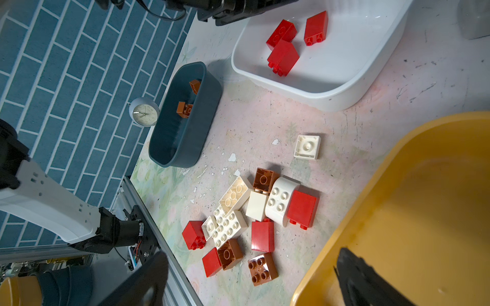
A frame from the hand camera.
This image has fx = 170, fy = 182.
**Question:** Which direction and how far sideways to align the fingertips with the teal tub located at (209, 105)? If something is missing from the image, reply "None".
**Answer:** Estimate: 87 millimetres left.

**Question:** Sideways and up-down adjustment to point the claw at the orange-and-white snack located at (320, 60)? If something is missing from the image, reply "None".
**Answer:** None

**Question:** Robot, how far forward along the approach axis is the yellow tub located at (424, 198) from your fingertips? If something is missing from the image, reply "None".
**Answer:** That'd be 74 millimetres.

